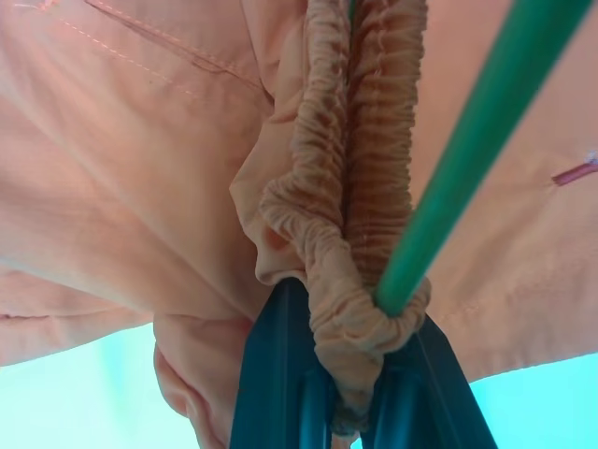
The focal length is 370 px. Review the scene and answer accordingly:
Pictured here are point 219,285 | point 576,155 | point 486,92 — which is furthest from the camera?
point 576,155

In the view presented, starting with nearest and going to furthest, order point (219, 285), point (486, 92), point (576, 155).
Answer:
point (486, 92) < point (219, 285) < point (576, 155)

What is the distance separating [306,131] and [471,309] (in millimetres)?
112

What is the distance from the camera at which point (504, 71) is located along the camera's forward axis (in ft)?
0.20

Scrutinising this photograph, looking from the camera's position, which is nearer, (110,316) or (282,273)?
(282,273)

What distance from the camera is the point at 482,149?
0.06 meters

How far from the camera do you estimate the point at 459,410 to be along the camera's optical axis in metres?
0.06

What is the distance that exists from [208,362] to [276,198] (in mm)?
48

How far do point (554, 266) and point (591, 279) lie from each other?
15 millimetres

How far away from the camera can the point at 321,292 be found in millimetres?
61

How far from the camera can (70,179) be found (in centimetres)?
10.3

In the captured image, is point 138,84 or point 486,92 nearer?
point 486,92

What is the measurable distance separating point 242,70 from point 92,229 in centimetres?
6.0

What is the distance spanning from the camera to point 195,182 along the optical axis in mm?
95

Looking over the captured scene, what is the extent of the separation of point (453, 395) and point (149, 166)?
0.09 meters

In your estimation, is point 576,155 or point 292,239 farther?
point 576,155

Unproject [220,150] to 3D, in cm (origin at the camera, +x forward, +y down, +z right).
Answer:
(9.8, -2.0, -2.1)

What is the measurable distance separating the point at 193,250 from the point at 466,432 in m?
0.07

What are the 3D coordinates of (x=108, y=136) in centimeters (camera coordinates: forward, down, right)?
(9.8, -2.4, -5.1)

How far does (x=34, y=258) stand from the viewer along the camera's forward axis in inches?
3.93

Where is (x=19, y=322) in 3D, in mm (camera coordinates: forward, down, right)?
(121, 32, -93)

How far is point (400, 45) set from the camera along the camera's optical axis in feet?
0.23

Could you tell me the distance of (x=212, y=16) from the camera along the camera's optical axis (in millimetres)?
99
